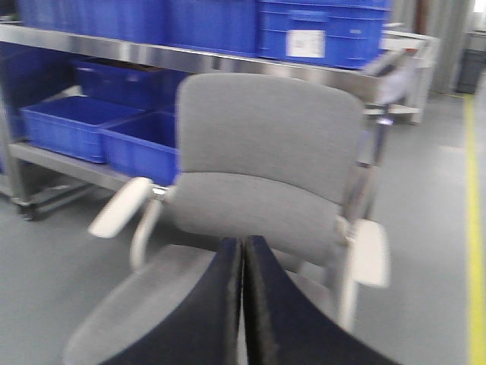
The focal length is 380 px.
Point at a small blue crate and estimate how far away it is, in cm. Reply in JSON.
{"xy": [64, 125], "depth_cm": 153.3}
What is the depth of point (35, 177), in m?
1.827
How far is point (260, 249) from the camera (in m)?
0.106
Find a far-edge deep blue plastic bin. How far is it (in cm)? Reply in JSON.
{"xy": [213, 26], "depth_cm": 118.2}
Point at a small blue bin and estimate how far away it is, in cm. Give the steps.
Pixel: (149, 89)
Endpoints: (124, 104), (130, 69)
Size in the image = √((130 - 124)² + (104 - 69)²) = 36 px
Physical size ≈ 17.4 cm
Distance = focal length · physical size / size in the image = 380 · 17.4 / 36 = 183.7 cm
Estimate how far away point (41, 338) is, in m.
1.204
